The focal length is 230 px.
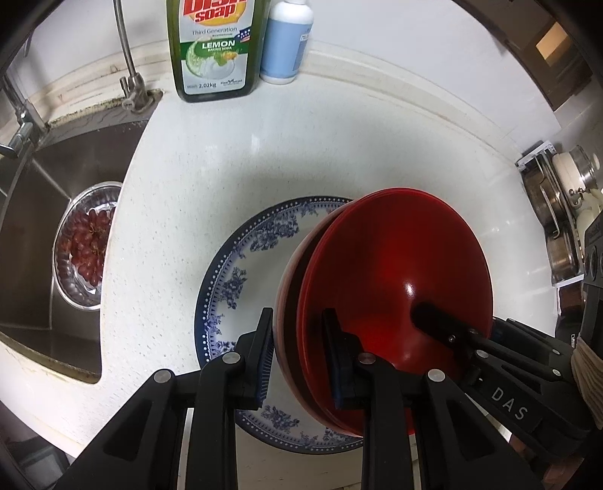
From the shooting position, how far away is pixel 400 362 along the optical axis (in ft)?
0.453

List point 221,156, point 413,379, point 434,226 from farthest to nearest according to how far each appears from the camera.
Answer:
point 221,156
point 434,226
point 413,379

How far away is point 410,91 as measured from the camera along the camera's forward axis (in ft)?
1.018

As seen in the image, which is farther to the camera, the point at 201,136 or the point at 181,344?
the point at 201,136

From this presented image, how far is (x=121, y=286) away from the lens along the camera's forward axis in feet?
0.523

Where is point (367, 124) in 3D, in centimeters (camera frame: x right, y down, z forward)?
(9.7, -18.6, 27.9)

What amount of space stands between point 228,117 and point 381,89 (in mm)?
279

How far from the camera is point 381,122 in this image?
0.289m

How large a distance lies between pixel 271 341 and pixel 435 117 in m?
0.497

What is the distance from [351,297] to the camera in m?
0.145

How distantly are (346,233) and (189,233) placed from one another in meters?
0.138

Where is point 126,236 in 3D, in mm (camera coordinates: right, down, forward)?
(-161, -18, 172)

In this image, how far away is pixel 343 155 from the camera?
0.815ft

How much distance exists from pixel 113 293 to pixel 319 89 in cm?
37.0

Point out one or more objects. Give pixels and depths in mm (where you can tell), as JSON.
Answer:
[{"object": "white speckled bench", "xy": [211, 188], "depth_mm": 203}, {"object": "stainless steel sink", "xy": [45, 234]}]

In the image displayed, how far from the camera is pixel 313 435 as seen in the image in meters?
0.139

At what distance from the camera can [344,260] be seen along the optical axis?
135mm

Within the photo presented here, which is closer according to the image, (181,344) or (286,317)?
(286,317)
